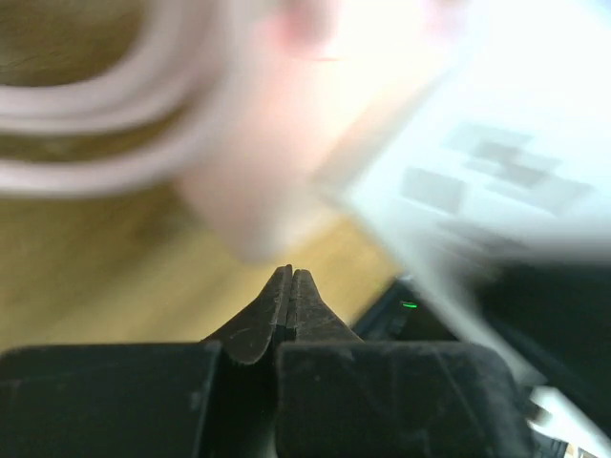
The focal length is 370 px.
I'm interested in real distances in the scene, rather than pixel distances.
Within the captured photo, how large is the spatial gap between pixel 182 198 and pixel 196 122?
0.032 meters

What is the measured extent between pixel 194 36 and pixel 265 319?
104 millimetres

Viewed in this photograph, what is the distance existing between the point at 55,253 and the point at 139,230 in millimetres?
29

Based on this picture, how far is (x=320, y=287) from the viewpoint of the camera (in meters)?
0.268

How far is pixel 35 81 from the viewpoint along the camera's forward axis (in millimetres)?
103

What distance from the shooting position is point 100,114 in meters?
0.116

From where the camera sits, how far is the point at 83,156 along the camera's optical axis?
0.119m

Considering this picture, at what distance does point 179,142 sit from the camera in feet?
0.471

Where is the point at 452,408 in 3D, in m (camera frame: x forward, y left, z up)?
(0.030, -0.012, -0.014)

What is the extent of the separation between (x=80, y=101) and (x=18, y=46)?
0.018m

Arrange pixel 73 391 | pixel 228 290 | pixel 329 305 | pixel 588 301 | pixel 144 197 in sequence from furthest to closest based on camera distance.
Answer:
pixel 329 305, pixel 228 290, pixel 144 197, pixel 588 301, pixel 73 391

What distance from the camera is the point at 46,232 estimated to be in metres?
0.119

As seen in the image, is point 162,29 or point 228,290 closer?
point 162,29

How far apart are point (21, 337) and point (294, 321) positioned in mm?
100

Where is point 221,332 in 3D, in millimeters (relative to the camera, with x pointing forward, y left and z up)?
(84, 20, -22)

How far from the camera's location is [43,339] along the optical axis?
0.130m

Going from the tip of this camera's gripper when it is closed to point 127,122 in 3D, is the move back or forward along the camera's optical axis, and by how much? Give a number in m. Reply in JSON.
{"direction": "back", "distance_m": 0.025}

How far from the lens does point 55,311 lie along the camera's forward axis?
130mm

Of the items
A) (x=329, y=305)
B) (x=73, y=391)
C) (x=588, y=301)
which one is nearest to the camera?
(x=73, y=391)

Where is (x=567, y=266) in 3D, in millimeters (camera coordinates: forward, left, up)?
(64, -45, -6)

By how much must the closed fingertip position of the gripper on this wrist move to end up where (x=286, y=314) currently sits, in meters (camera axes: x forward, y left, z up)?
(-0.054, 0.000, -0.004)

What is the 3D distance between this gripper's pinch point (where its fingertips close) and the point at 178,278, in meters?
0.055

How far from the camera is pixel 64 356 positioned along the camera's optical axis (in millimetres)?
33

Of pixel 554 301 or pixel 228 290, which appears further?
pixel 228 290

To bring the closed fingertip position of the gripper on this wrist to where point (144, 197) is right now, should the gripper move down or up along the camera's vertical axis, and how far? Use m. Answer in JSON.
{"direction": "up", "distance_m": 0.030}
